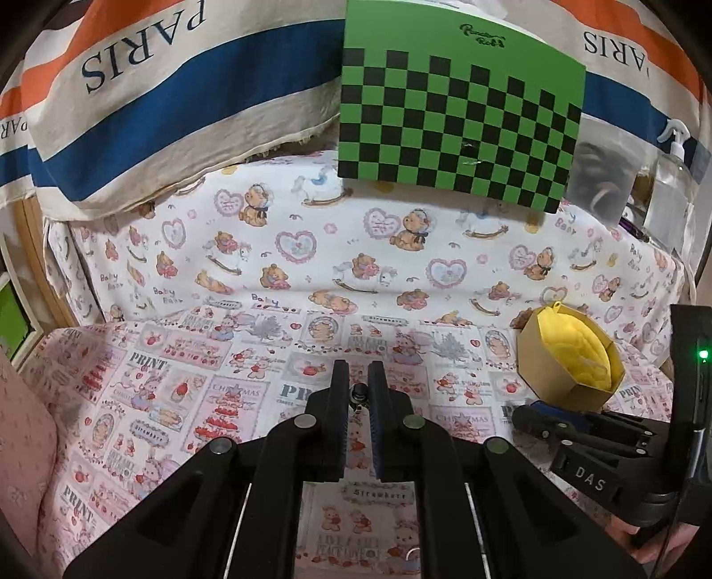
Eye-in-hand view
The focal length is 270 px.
Which is closer to where the photo was taken from, the green checkered board near 459,120 or the surface at 507,415? -> The green checkered board near 459,120, it seems.
How far is the surface at 239,120 from me, looking through this camera in inches? -> Close to 6.8 in.
Which has the larger depth value, the surface at 292,293 or the surface at 558,129? -> It would be the surface at 292,293.
